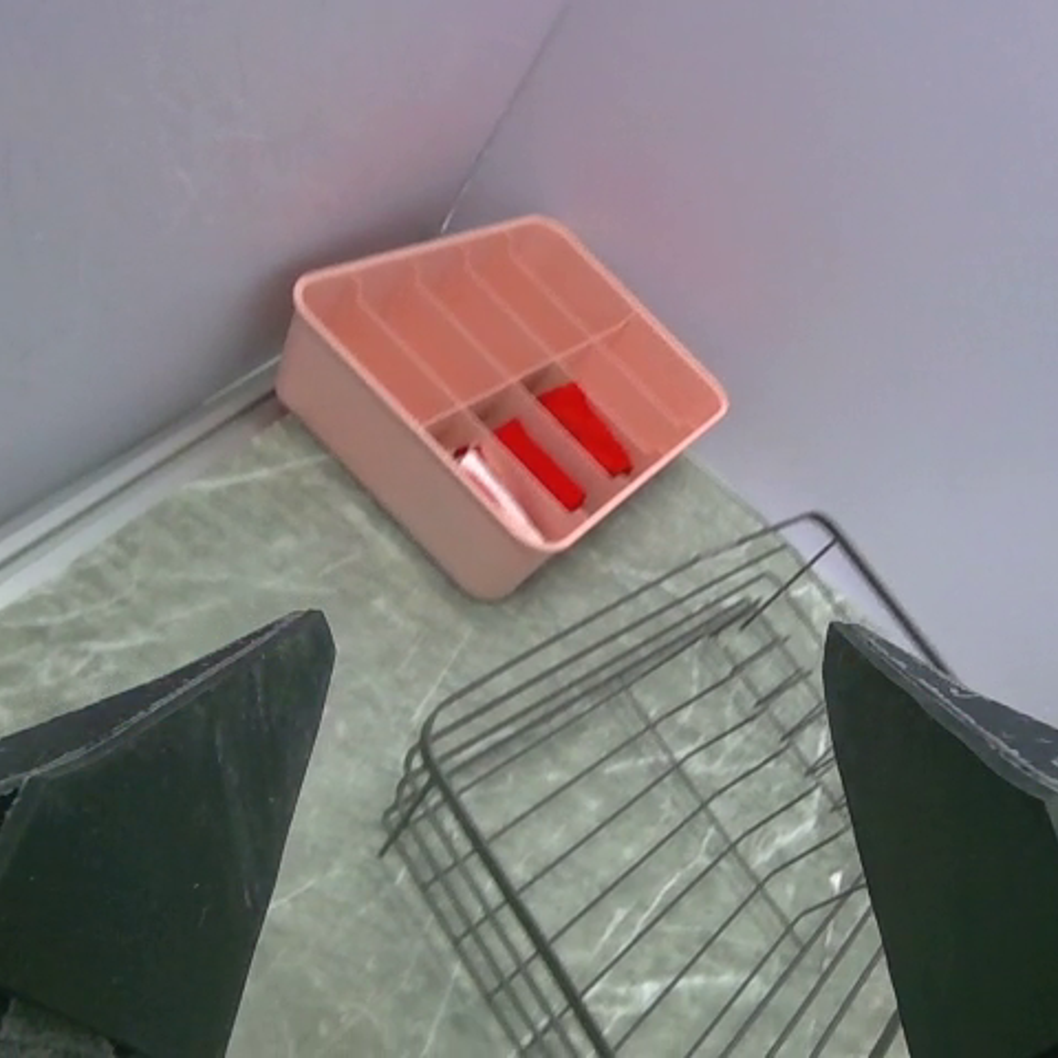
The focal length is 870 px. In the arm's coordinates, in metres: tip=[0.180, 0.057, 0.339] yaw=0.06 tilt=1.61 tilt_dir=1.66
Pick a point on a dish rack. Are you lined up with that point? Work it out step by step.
Dish rack: at (620, 827)
Going straight down, the gripper lands at: (150, 1021)
Offset right in the picture ~ 0.229 m
Offset up in the picture ~ 0.142 m
Picture right, in the arm's axes = (cos(yaw), sin(yaw)) = (cos(0.06), sin(0.06)) = (0.998, 0.060)
Picture up, in the arm's axes = (-sin(yaw), cos(yaw)) = (-0.060, 0.998)
Move = offset right * picture right + offset up * picture up = 0.229 * (0.998, 0.060) + 0.142 * (-0.060, 0.998) = (0.220, 0.155) m
Target = tip + move = (0.180, 0.057) + (0.220, 0.155) = (0.400, 0.212) m
Length of the move = sqrt(0.220**2 + 0.155**2) = 0.269 m
Lined up (within 0.02 m)? 0.269 >= 0.02, so no
